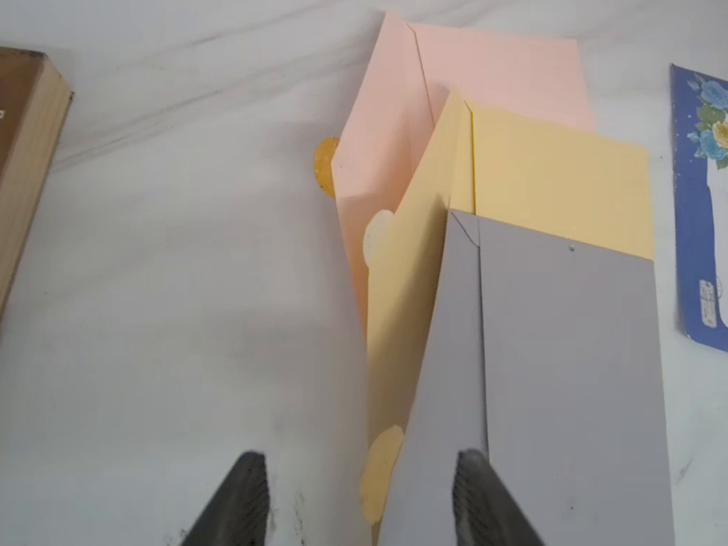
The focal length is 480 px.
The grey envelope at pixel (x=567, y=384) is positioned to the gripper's right.
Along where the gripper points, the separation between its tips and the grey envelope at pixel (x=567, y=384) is 9.7 centimeters.
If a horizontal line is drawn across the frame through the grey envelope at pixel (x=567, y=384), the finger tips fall below it.
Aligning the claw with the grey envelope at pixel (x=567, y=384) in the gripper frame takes 9.1 centimeters right and 7.6 centimeters down.
